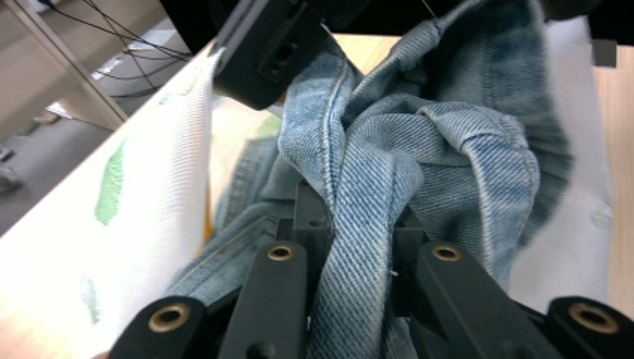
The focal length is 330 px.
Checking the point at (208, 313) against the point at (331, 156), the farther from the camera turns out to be the point at (331, 156).
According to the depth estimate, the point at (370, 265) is 7.3 cm from the camera.
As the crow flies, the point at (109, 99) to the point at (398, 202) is 181.0 cm.
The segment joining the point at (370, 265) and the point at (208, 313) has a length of 3.5 cm.
